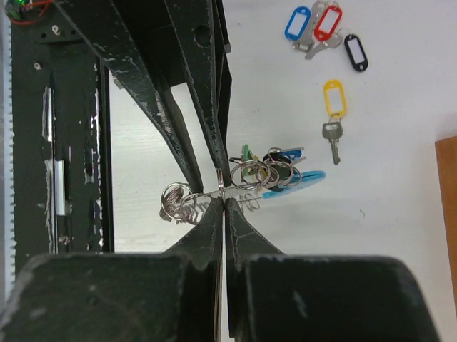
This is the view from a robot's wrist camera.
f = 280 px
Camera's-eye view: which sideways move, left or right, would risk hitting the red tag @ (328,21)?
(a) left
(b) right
b

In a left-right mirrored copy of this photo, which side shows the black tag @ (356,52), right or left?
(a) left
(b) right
a

